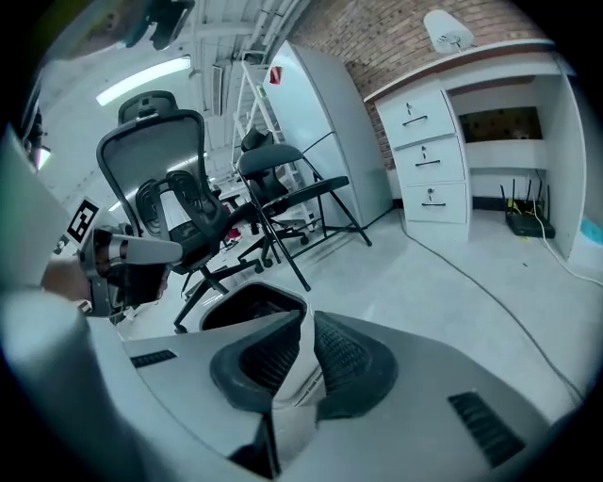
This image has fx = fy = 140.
Along the optical axis, the surface at (396,193) is offset behind the surface at (391,335) by 103.5 cm.
Depth comparison of the bin at (247,303) and the surface at (382,220): the farther is the surface at (382,220).
The estimated depth of the surface at (383,267) from the camera is 56.4 cm.
How much farther the surface at (297,257) is than the surface at (187,217) from the camera: 49.7 cm.
In this image, the depth of the surface at (284,248) is roughly 65.1 cm.
